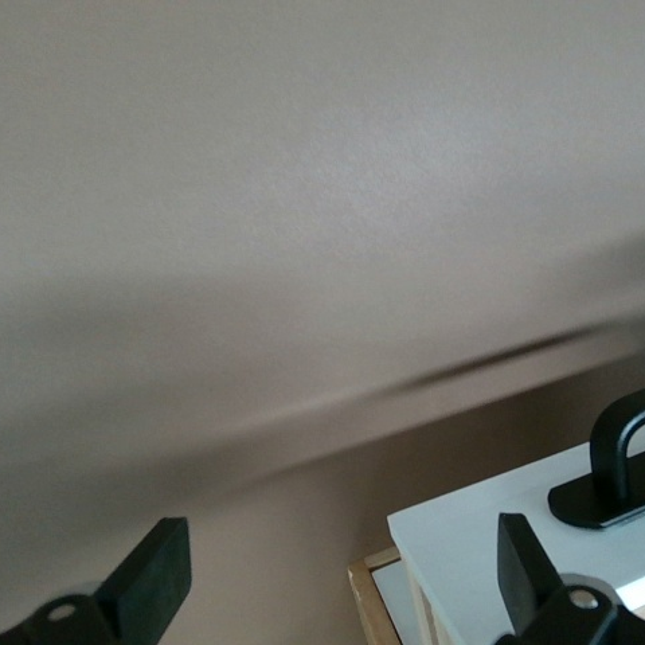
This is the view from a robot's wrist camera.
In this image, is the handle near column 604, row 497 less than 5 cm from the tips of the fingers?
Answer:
No.
